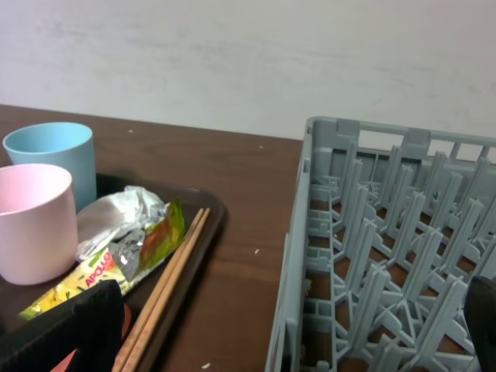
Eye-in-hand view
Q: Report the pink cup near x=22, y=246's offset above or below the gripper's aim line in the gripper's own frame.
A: down 0.074 metres
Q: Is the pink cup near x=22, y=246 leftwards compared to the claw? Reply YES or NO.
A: YES
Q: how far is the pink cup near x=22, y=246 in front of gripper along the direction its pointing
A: around 0.134 metres
